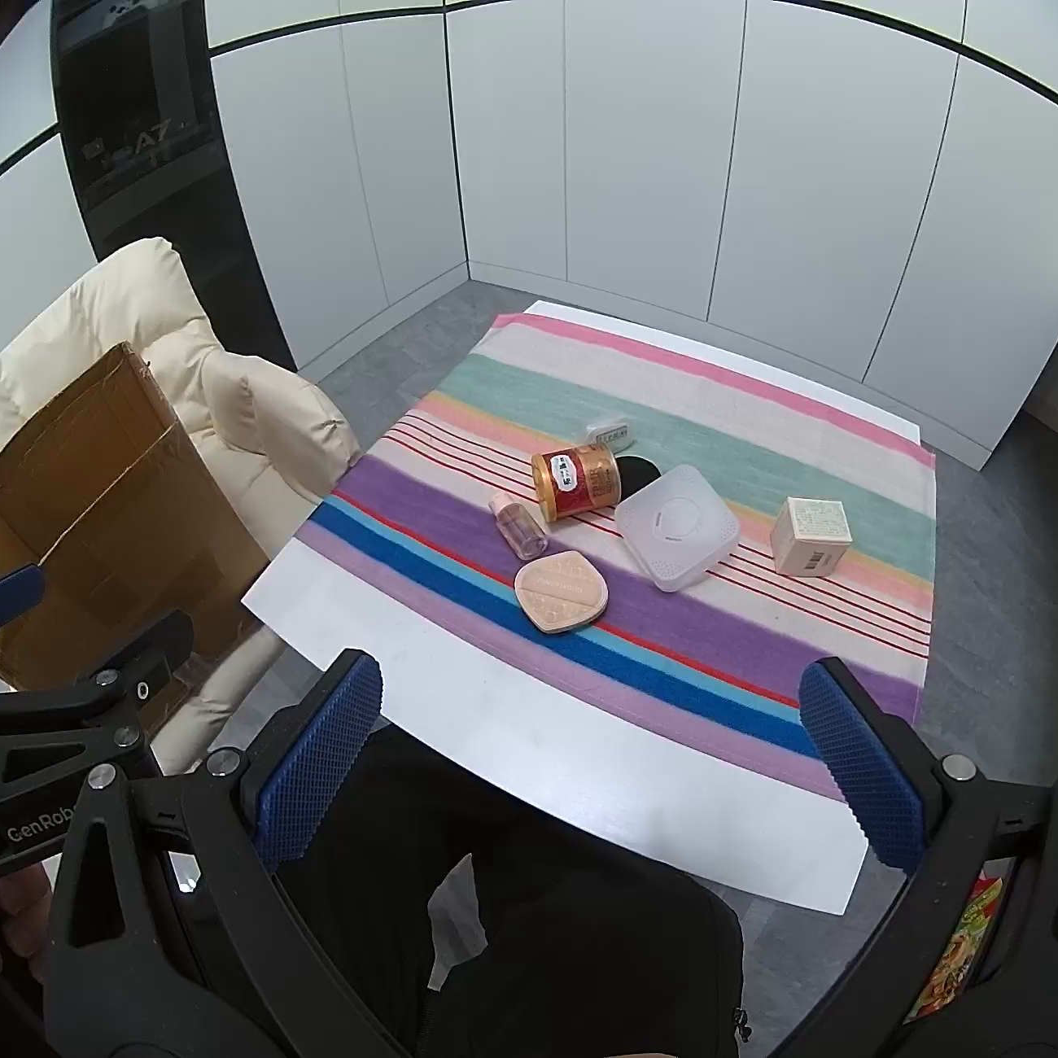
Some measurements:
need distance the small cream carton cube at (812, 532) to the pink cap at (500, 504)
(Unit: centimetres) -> roughly 25 cm
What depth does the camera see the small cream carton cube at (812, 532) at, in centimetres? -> Roughly 36 cm from the viewpoint.
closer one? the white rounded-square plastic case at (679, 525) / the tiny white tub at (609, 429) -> The white rounded-square plastic case is the nearer one.
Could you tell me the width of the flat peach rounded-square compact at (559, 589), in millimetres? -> Best guess: 65 mm.
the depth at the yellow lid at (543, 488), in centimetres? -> About 40 cm.
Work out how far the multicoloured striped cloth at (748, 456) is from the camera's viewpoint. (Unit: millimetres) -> 479 mm or so.
